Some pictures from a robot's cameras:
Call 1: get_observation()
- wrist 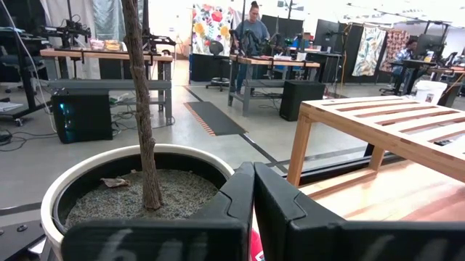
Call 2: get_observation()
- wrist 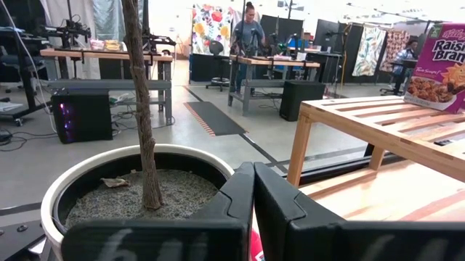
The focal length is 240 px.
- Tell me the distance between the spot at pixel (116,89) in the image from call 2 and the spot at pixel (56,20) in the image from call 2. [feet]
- approx. 5.6 ft
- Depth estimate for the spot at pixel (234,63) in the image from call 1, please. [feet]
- approx. 12.2 ft
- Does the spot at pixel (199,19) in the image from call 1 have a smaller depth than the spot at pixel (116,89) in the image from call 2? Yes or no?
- no
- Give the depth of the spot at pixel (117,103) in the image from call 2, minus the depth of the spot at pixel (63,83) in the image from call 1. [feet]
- 1.7 ft
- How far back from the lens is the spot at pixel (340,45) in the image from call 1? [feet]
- approx. 13.9 ft
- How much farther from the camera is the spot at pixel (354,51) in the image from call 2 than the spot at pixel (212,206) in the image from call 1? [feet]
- 16.9 ft
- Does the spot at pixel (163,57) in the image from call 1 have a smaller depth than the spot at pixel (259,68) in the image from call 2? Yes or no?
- yes
